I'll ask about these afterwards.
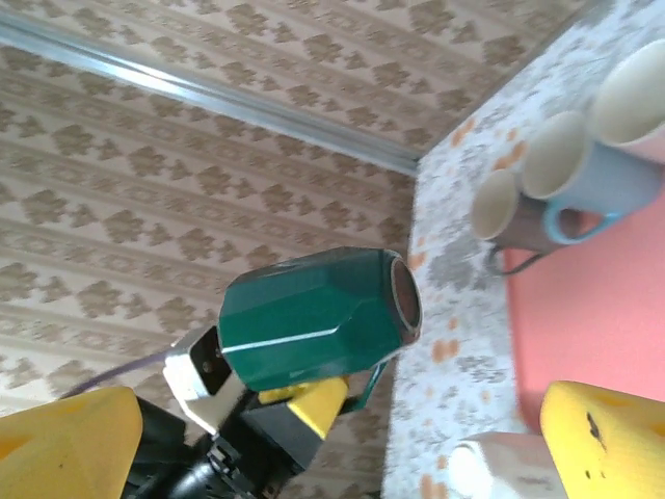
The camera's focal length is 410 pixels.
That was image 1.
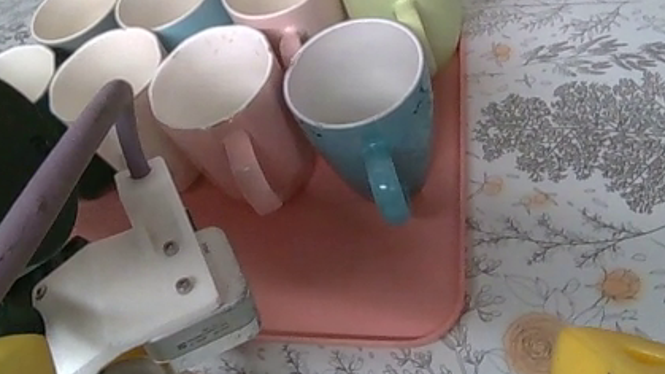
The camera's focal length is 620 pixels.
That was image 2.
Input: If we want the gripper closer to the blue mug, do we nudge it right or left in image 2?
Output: left
